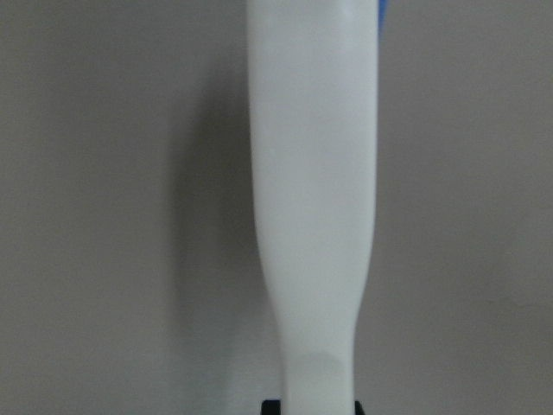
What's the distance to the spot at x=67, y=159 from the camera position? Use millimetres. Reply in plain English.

Depth: 227 mm.

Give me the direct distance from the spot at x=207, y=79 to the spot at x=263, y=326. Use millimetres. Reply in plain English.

Roughly 154 mm.

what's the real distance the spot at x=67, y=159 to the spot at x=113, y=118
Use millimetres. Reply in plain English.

Estimated: 35 mm.

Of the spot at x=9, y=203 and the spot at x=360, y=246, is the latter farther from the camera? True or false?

false

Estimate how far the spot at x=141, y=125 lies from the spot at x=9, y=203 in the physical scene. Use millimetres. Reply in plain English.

86 mm

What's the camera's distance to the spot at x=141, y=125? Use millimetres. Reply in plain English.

I'd say 230 mm.

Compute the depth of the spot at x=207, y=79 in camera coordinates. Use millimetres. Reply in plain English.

It's roughly 232 mm from the lens.

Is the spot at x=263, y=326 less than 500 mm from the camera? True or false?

true

